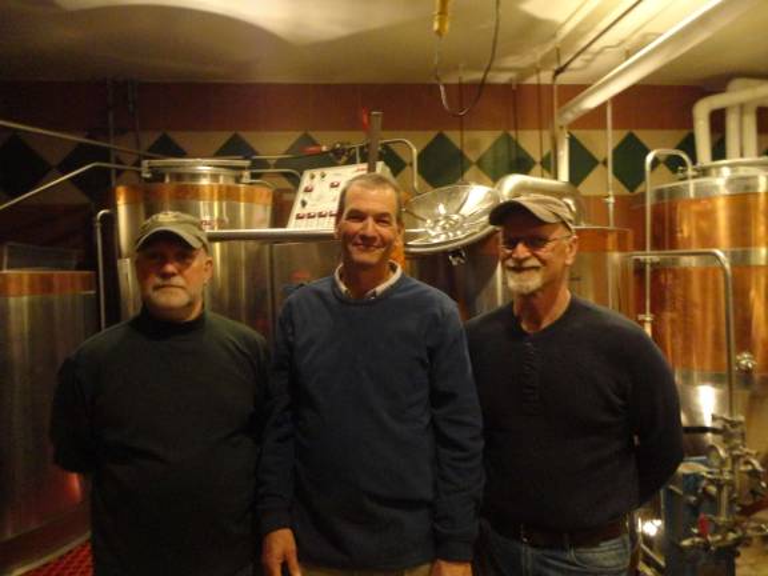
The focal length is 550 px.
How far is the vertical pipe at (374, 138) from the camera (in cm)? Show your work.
Endpoints: (376, 110), (370, 172)
Physical size ≈ 25.7 cm
Apparent size = √((376 − 370)² + (172 − 110)²) = 62 px
Distance = focal length × physical size / apparent size = 550 × 25.7 / 62 = 228.0 cm
